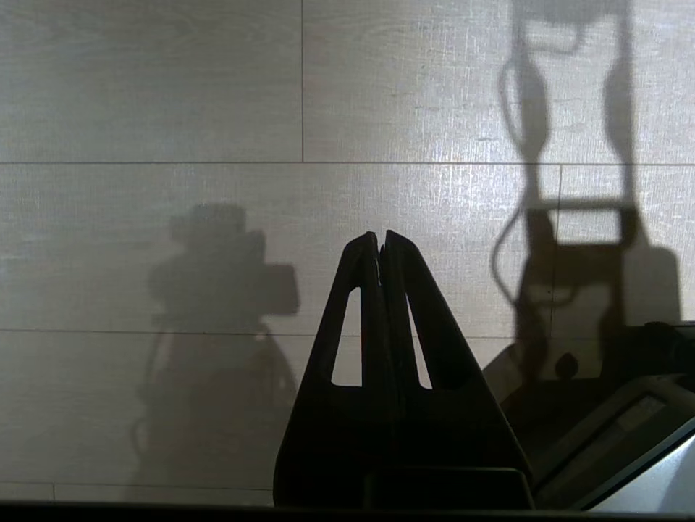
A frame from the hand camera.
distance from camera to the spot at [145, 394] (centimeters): 55.4
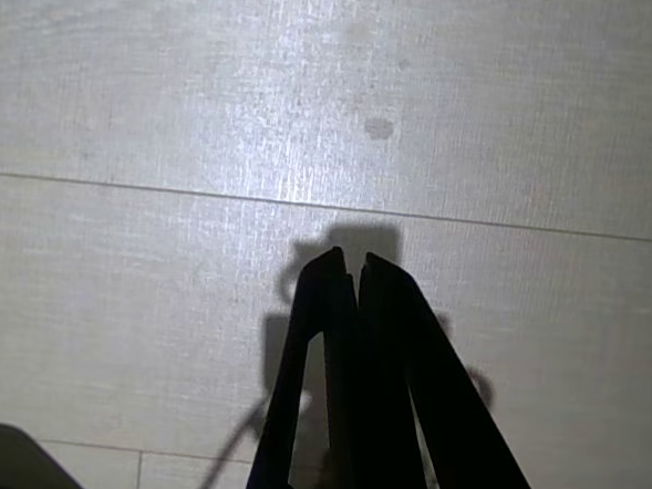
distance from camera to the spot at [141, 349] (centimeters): 51.8
